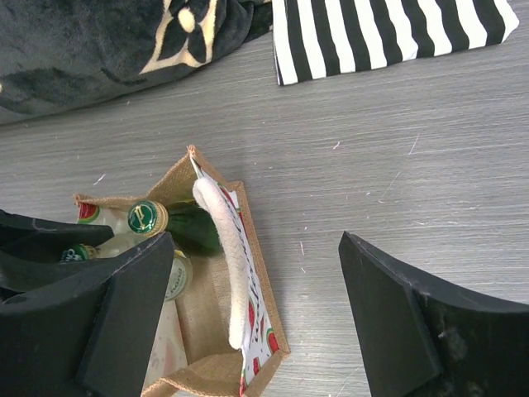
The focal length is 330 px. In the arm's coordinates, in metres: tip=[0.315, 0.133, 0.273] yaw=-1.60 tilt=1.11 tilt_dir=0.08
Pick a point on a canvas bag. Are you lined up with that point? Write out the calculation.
Canvas bag: at (221, 370)
Going straight down, the gripper lands at: (304, 263)
Error right in the picture ≈ -0.070 m
Error up in the picture ≈ -0.099 m
Picture right, in the arm's axes = (cos(yaw), sin(yaw)) = (cos(-1.60), sin(-1.60)) = (-0.029, -1.000)
Picture up, in the arm's axes = (-sin(yaw), cos(yaw)) = (1.000, -0.029)
Move = error right × picture right + error up × picture up = -0.070 × (-0.029, -1.000) + (-0.099) × (1.000, -0.029) = (-0.097, 0.073) m
Goal = tip + move = (0.315, 0.133) + (-0.097, 0.073) = (0.218, 0.206) m
Distance to move = √((-0.097)² + 0.073²) = 0.121 m
Lined up (within 0.02 m)? 0.121 ≥ 0.02, so no
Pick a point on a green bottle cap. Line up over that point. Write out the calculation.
Green bottle cap: at (147, 215)
Going straight down, the gripper lands at: (304, 263)
Error right in the picture ≈ -0.100 m
Error up in the picture ≈ 0.029 m
Picture right, in the arm's axes = (cos(yaw), sin(yaw)) = (cos(-1.60), sin(-1.60)) = (-0.029, -1.000)
Picture up, in the arm's axes = (-sin(yaw), cos(yaw)) = (1.000, -0.029)
Move = error right × picture right + error up × picture up = -0.100 × (-0.029, -1.000) + 0.029 × (1.000, -0.029) = (0.032, 0.099) m
Goal = tip + move = (0.315, 0.133) + (0.032, 0.099) = (0.347, 0.232) m
Distance to move = √(0.032² + 0.099²) = 0.104 m
Already lined up (within 0.02 m)? 0.104 ≥ 0.02, so no
